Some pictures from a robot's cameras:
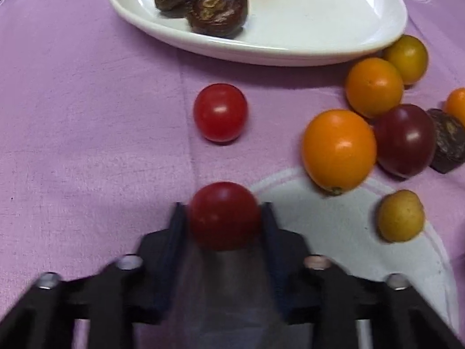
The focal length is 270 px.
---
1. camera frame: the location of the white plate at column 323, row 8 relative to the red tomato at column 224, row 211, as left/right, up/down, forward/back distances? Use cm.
right: 9cm, up: 14cm and forward: 10cm
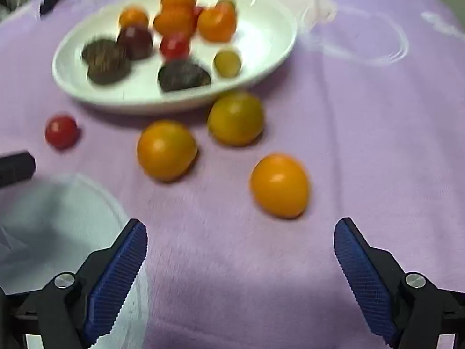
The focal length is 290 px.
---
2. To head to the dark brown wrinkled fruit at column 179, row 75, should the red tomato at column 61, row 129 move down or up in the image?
up
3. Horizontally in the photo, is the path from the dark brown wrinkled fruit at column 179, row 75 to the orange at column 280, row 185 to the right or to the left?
right
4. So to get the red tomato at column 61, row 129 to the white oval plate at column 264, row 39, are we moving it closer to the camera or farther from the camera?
farther
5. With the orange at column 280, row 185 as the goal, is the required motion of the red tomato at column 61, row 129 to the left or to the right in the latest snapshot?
right
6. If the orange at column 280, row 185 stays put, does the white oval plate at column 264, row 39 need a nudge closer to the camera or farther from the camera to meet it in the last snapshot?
closer
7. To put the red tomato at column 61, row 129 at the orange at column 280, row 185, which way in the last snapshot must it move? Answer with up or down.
down
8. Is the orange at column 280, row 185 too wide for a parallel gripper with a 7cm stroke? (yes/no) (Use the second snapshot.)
no
